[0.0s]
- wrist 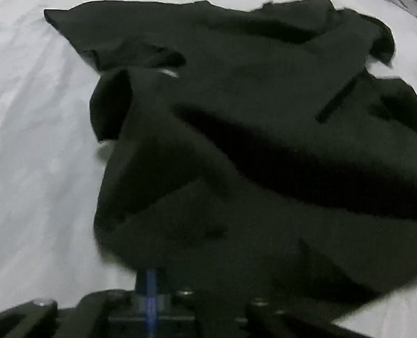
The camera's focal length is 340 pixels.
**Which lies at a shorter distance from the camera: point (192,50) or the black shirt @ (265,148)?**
the black shirt @ (265,148)

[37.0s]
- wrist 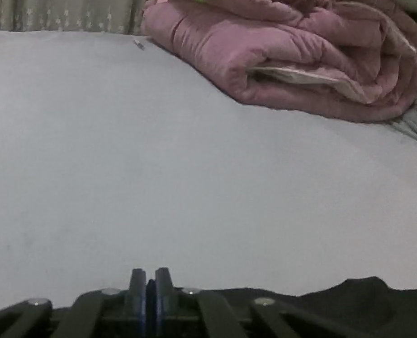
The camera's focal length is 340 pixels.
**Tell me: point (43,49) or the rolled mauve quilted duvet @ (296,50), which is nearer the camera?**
the rolled mauve quilted duvet @ (296,50)

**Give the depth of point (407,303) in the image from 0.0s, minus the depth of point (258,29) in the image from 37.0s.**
-31.9 cm

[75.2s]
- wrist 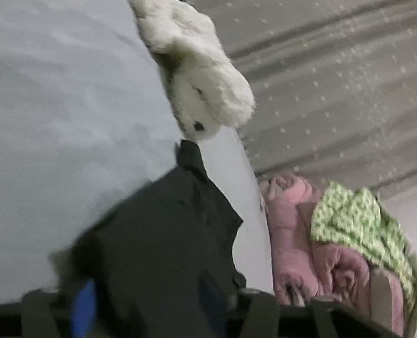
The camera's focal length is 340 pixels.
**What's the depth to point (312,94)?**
222.2 cm

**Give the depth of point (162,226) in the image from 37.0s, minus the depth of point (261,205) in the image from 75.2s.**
-111.5 cm

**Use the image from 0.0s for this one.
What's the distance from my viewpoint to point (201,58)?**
31.2 cm

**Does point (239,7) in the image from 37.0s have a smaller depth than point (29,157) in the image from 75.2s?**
no

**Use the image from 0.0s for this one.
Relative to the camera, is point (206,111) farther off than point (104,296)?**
yes

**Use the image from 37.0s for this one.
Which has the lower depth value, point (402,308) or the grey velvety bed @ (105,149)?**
point (402,308)

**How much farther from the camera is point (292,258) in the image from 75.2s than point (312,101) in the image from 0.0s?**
66.7 cm

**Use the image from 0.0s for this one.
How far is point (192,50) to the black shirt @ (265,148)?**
15.9 cm

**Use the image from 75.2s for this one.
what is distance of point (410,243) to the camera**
109.9 cm

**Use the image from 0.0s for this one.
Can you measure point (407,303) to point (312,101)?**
18.1 cm

